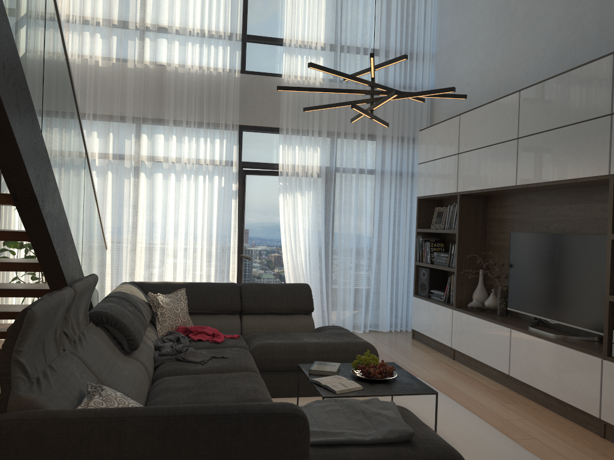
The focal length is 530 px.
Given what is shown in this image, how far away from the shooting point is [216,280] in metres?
6.17

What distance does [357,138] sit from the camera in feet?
21.4

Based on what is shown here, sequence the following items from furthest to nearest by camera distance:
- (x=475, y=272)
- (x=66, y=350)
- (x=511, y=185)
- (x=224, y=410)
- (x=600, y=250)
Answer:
(x=475, y=272) → (x=511, y=185) → (x=600, y=250) → (x=66, y=350) → (x=224, y=410)

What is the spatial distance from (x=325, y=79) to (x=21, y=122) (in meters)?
4.73

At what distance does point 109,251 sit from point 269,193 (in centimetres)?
203

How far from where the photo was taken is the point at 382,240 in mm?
6624

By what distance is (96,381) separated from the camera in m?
2.37

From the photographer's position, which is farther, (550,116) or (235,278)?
(235,278)

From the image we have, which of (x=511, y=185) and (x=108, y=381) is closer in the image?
(x=108, y=381)

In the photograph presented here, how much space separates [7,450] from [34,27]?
5.70 feet

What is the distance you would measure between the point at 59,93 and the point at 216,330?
2082mm

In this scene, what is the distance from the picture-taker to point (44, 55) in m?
2.50

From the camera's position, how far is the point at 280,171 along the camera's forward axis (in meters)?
6.39

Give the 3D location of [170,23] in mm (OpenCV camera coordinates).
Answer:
(-1546, -2341, 6027)

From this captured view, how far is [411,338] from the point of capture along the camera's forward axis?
20.8 feet

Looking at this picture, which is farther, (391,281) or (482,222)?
(391,281)

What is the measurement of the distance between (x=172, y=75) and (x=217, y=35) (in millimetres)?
706

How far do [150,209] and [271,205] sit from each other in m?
1.52

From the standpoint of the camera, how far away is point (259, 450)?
1816 millimetres

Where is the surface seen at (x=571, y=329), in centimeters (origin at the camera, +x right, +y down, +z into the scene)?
(207, 78, 417)

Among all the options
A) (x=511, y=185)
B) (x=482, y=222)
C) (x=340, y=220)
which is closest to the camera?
(x=511, y=185)

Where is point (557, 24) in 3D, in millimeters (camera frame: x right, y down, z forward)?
(2106, -1732, 4472)

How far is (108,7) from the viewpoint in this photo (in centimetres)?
584
